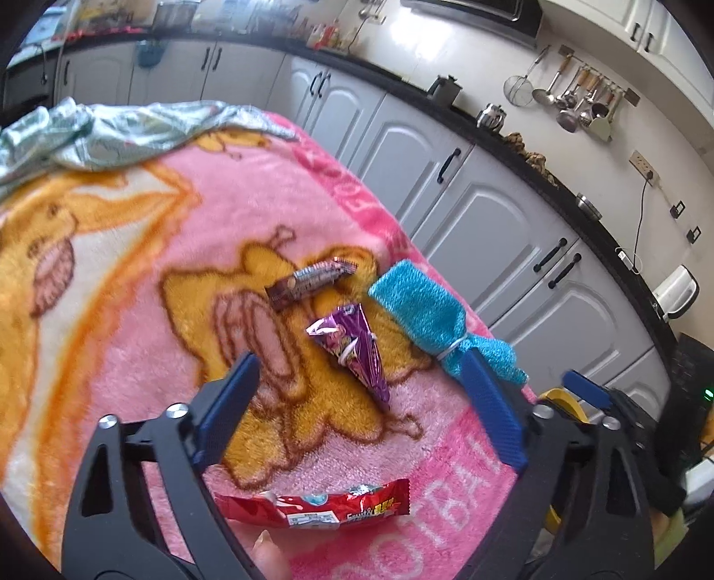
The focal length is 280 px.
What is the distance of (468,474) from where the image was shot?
0.542ft

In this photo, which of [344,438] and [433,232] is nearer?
[344,438]

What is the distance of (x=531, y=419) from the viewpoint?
0.065m

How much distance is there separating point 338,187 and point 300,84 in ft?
3.768

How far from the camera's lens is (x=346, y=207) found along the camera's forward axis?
0.342 metres

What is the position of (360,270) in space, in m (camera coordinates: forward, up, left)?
(0.254, 0.013, -0.003)

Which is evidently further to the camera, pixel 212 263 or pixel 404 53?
pixel 404 53

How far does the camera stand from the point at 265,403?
0.493ft

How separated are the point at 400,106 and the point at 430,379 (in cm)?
89.5

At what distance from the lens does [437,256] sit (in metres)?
0.858

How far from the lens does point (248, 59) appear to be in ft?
3.295

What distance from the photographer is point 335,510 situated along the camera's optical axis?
0.109 meters

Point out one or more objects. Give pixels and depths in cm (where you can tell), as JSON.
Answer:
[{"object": "rolled blue towel", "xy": [440, 317], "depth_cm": 22.5}, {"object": "pink blanket", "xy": [268, 201], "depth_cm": 28.4}, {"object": "pale green cloth", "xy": [112, 130]}]

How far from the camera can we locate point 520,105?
2.941 feet

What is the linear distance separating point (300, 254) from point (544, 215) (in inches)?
25.73

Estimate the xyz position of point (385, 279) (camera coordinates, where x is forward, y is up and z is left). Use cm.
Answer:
(22.7, 0.4, -2.3)

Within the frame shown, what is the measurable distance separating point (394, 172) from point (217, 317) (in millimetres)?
854

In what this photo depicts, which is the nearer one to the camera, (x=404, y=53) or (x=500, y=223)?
(x=500, y=223)
